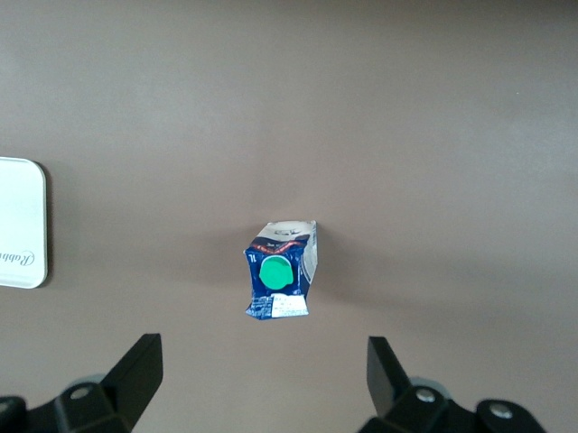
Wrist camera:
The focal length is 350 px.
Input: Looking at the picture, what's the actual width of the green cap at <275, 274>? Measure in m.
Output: 0.03m.
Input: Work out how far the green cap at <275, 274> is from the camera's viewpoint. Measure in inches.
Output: 14in.
